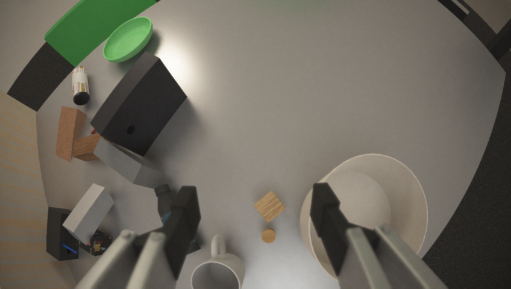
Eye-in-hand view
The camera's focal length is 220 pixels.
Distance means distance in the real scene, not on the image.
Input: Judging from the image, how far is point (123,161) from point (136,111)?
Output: ~9.0 cm
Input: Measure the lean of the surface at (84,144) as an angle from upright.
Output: ~90°
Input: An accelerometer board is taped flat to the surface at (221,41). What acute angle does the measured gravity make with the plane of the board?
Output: ~90°
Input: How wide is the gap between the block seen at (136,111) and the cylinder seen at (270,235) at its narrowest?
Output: ~28.8 cm
